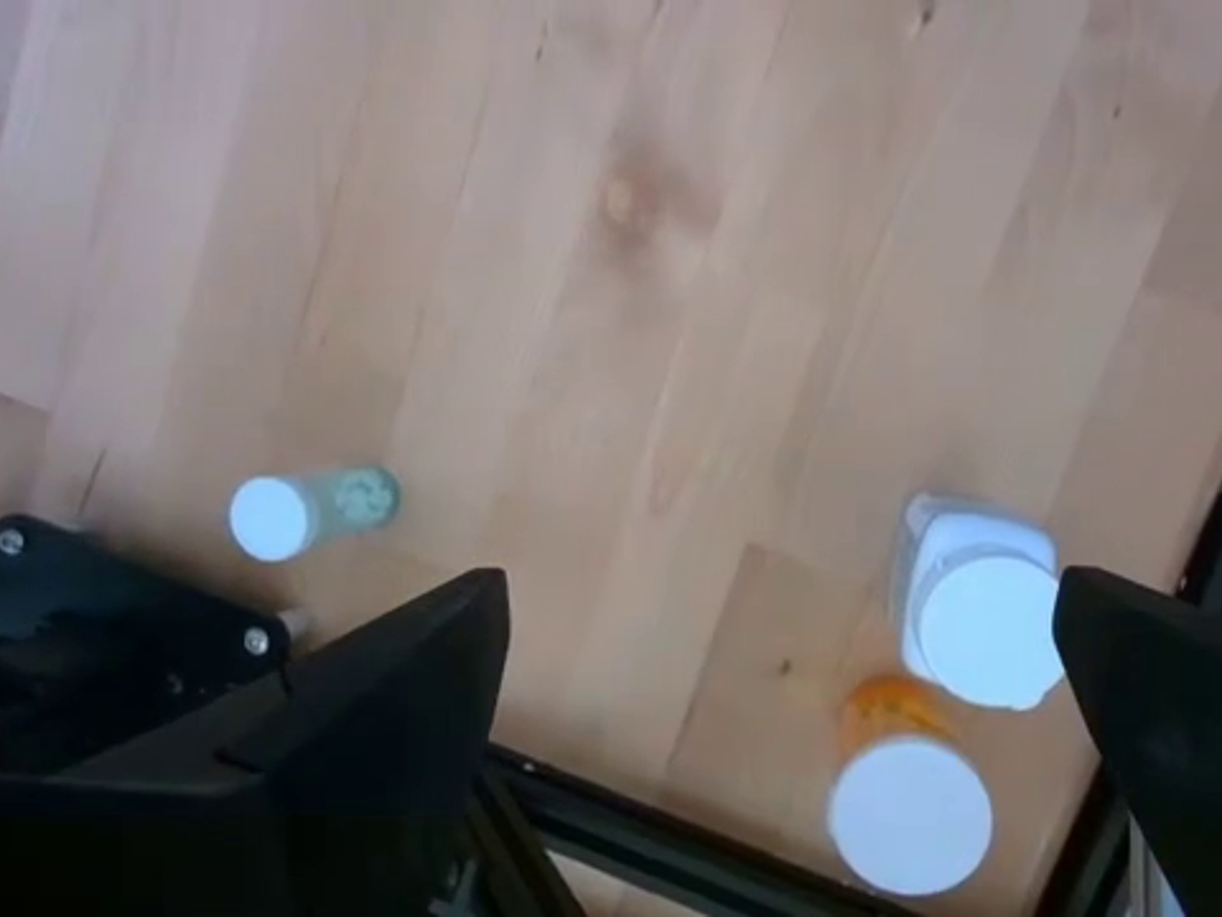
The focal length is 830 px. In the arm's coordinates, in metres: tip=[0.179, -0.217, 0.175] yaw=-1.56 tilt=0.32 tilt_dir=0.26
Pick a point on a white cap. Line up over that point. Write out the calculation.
White cap: at (910, 803)
Where the gripper would land: (772, 498)
Error right in the picture ≈ 0.039 m
Error up in the picture ≈ -0.080 m
Picture right, in the arm's axes = (cos(yaw), sin(yaw)) = (cos(-1.56), sin(-1.56)) = (0.011, -1.000)
Picture up, in the arm's axes = (-sin(yaw), cos(yaw)) = (1.000, 0.011)
Move = error right × picture right + error up × picture up = 0.039 × (0.011, -1.000) + (-0.080) × (1.000, 0.011) = (-0.080, -0.040) m
Goal = tip + move = (0.179, -0.217) + (-0.080, -0.040) = (0.099, -0.257) m
Length of the move = √((-0.080)² + (-0.040)²) = 0.089 m
Lined up before the move (within 0.02 m)? 0.089 ≥ 0.02, so no
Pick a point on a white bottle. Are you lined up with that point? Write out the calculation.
White bottle: at (978, 574)
Where the gripper would land: (772, 498)
Error right in the picture ≈ 0.052 m
Error up in the picture ≈ -0.012 m
Picture right, in the arm's axes = (cos(yaw), sin(yaw)) = (cos(-1.56), sin(-1.56)) = (0.011, -1.000)
Picture up, in the arm's axes = (-sin(yaw), cos(yaw)) = (1.000, 0.011)
Move = error right × picture right + error up × picture up = 0.052 × (0.011, -1.000) + (-0.012) × (1.000, 0.011) = (-0.011, -0.052) m
Goal = tip + move = (0.179, -0.217) + (-0.011, -0.052) = (0.168, -0.269) m
Length of the move = √((-0.011)² + (-0.052)²) = 0.053 m
Lined up (within 0.02 m)? 0.053 ≥ 0.02, so no
